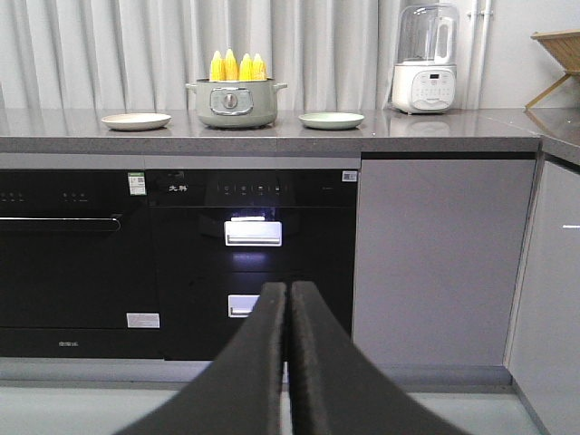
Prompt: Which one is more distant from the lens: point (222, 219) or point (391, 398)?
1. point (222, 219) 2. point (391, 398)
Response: 1

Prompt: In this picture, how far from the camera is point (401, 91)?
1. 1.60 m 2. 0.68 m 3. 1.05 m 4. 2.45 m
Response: 1

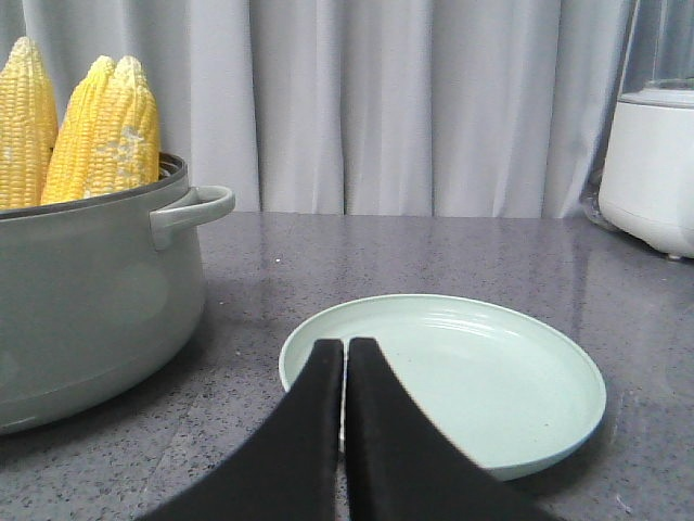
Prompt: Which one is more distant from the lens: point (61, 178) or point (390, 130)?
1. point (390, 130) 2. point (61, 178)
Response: 1

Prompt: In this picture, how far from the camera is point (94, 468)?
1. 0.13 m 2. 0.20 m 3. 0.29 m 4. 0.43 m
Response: 3

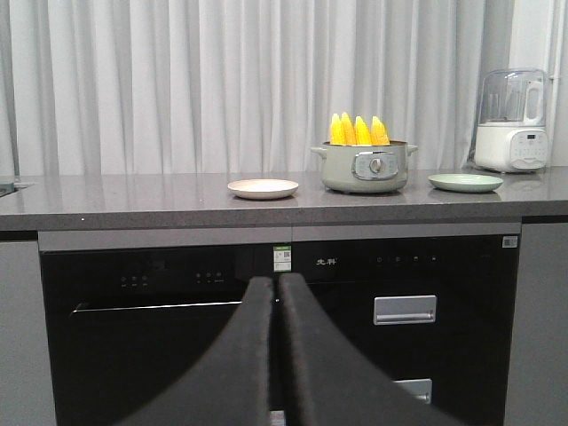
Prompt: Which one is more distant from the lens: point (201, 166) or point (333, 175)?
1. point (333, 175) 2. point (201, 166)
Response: 2

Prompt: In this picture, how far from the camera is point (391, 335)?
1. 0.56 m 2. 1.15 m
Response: 2

